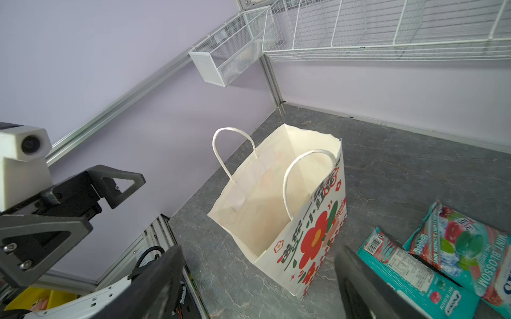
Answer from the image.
The side of the gripper that the cream paper bag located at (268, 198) is on is the right.
Along where the gripper points, the separation between its tips and the cream paper bag is 239 millimetres.
